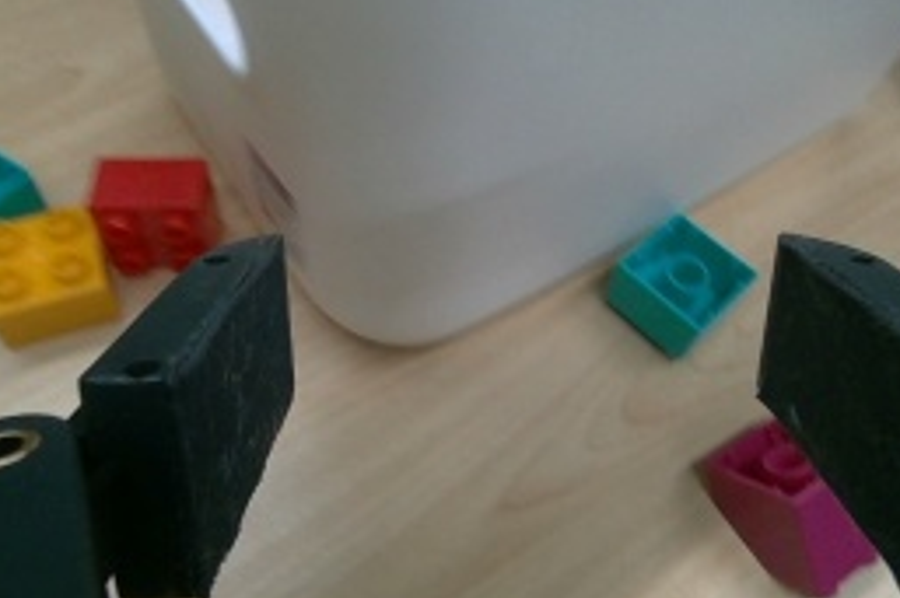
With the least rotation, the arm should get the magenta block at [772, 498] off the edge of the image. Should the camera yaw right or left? left
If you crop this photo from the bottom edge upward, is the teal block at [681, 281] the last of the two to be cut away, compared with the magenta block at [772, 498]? yes
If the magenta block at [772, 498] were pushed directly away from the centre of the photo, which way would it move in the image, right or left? right
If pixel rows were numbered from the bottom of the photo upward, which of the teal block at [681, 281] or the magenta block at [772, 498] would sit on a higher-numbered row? the teal block
